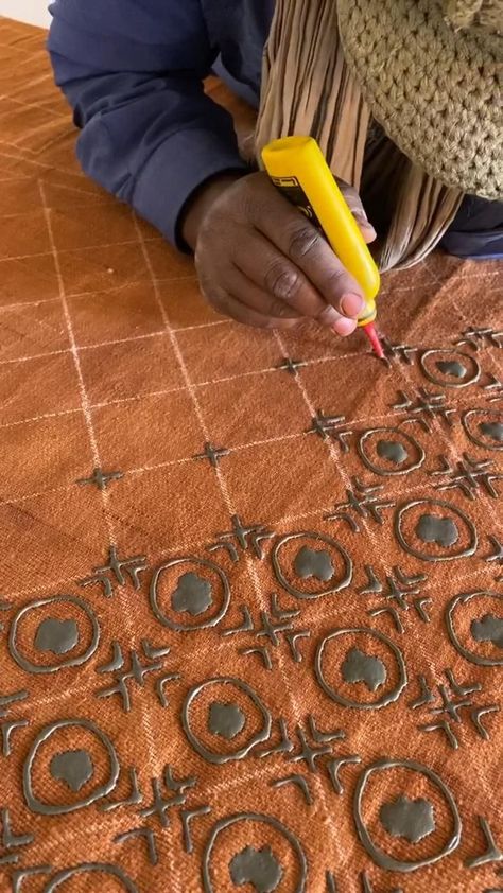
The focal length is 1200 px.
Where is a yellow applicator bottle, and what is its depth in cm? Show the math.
Pixel: (326, 213)
Opposite edges: (283, 139), (383, 357)
Size in the image = √((383 - 283)² + (357 - 139)²) = 240 px
True size ≈ 13.5 cm
Depth = focal length × true size / size in the image = 1200 × 13.5 / 240 = 67.5 cm
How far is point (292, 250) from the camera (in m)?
0.687
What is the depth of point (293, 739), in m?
0.563
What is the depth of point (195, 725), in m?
0.566
